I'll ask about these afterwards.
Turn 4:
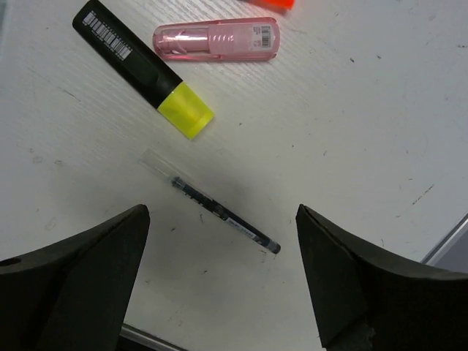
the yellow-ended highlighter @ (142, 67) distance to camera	7 inches
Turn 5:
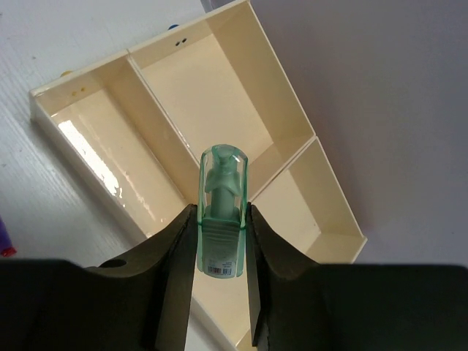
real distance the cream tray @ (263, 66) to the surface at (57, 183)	10 inches
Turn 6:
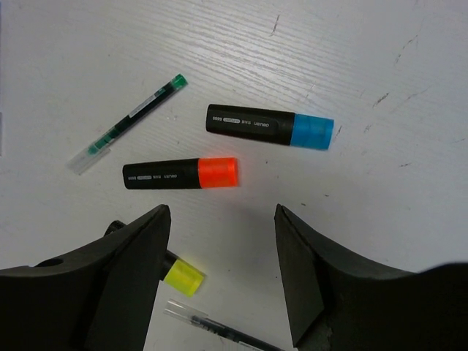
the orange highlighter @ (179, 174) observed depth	10 inches
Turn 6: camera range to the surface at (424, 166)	10 inches
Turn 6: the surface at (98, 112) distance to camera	10 inches
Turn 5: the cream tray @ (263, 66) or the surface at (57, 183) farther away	the cream tray @ (263, 66)
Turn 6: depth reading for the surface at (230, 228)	11 inches
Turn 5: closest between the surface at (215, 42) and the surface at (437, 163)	the surface at (437, 163)
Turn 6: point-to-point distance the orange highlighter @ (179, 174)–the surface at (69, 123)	5 inches
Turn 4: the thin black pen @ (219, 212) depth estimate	9 inches
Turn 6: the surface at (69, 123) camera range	11 inches
